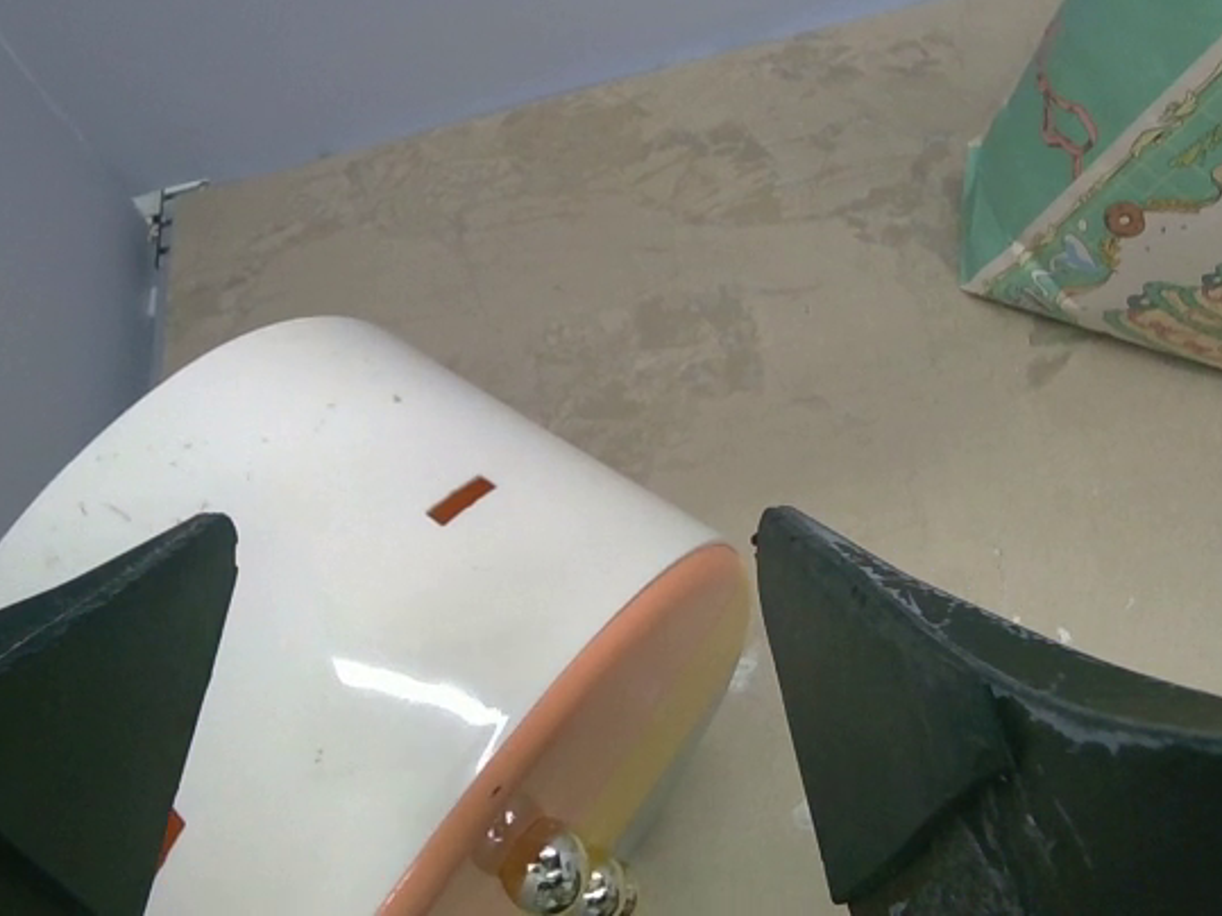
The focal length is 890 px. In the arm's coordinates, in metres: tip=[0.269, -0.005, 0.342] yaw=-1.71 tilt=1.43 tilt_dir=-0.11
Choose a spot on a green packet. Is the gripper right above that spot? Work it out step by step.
Green packet: at (1112, 173)
Where the gripper would land: (561, 659)
Gap right in the picture ≈ 0.249 m
Gap up in the picture ≈ 0.247 m
Picture right, in the arm's axes = (cos(yaw), sin(yaw)) = (cos(-1.71), sin(-1.71)) = (-0.139, -0.990)
Picture up, in the arm's axes = (-sin(yaw), cos(yaw)) = (0.990, -0.139)
Move = gap right × picture right + gap up × picture up = 0.249 × (-0.139, -0.990) + 0.247 × (0.990, -0.139) = (0.210, -0.281) m
New position = tip + move = (0.269, -0.005) + (0.210, -0.281) = (0.479, -0.286) m
Length of the move = √(0.210² + (-0.281)²) = 0.351 m
Lined up (within 0.02 m)? 0.351 ≥ 0.02, so no
